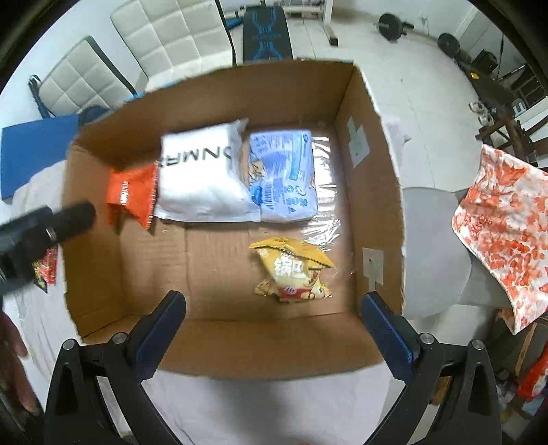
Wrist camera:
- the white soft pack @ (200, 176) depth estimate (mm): 186
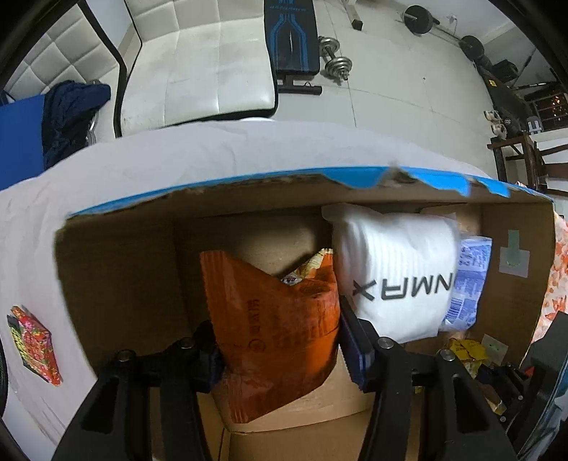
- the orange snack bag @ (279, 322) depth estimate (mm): 75
